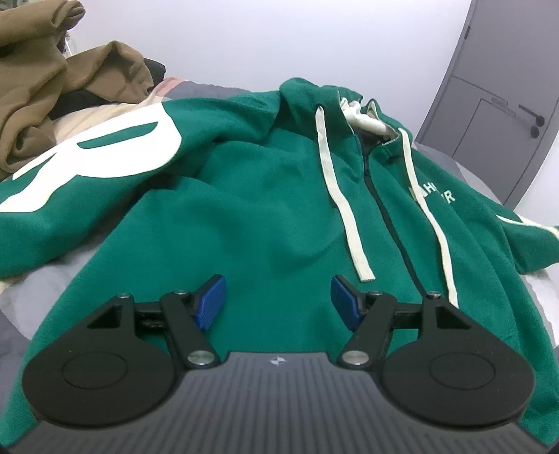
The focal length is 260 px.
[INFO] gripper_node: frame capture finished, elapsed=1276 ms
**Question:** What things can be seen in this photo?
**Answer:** There is a green zip-up garment with white trim, some brown and black fabric, a grey door, a white wall and a black gripper.

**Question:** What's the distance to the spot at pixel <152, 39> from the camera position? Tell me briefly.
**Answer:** Close to 106.6 cm.

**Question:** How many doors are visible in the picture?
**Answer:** There is one door visible.

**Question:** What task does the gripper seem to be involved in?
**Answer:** It seems to be handling clothes, perhaps to fold or straighten a garment that is laid out.

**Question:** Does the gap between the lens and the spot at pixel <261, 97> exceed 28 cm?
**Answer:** yes

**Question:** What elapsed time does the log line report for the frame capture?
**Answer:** The log line reports an elapsed time of 1276 ms.

